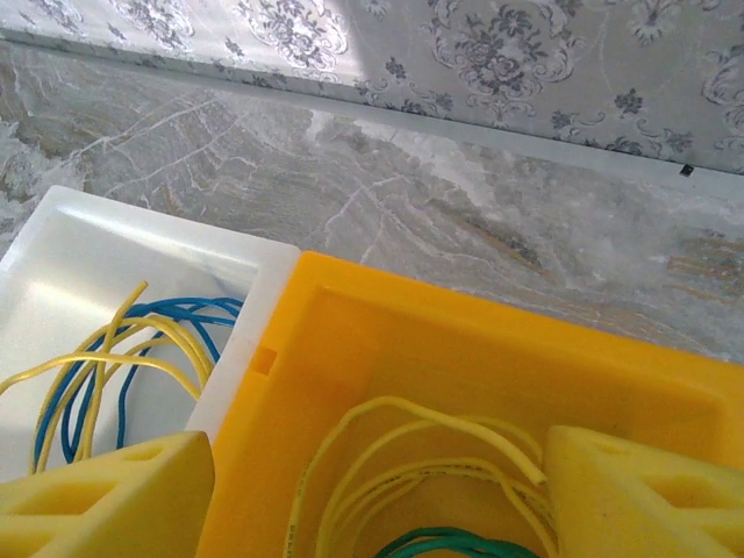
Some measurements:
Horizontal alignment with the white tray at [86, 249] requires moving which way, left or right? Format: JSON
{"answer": "left"}
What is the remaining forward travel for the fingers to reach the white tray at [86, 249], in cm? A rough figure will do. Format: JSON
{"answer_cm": 10}
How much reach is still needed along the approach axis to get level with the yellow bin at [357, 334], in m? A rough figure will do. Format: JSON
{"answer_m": 0.06}
